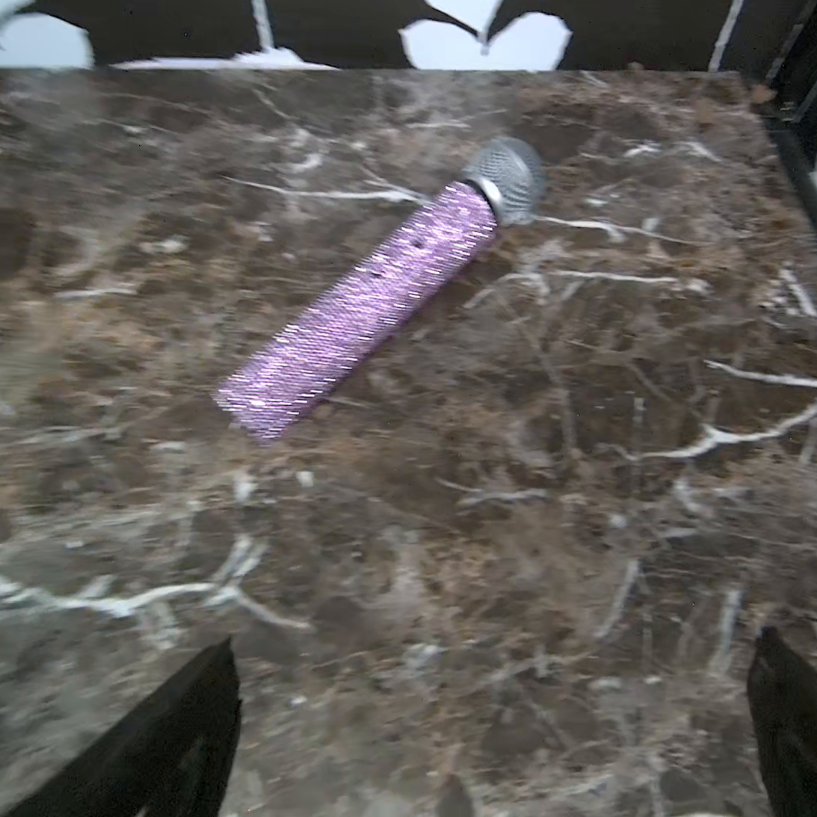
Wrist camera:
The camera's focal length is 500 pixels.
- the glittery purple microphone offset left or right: 0.066 metres left
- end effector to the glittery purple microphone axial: 0.192 metres
